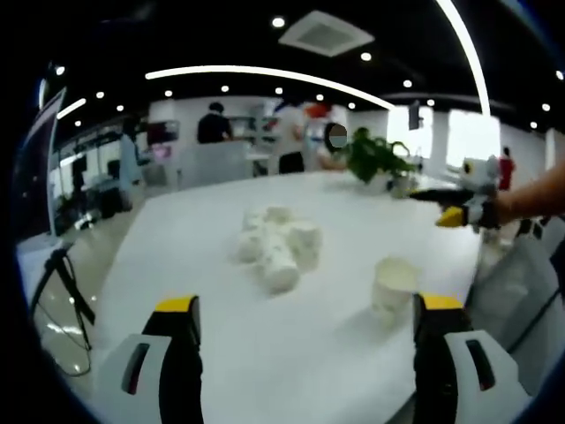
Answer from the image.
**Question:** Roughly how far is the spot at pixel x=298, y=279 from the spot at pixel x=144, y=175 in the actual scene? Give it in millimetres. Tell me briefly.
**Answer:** Looks like 2220 millimetres.

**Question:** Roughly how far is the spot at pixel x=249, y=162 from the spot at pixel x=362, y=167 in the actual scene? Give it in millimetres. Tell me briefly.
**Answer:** Looks like 717 millimetres.

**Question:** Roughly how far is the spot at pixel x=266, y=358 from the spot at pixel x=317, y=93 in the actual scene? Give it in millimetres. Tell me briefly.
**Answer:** Looks like 6475 millimetres.

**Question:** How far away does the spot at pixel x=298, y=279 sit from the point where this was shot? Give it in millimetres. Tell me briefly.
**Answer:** The camera is 295 millimetres from the spot at pixel x=298, y=279.

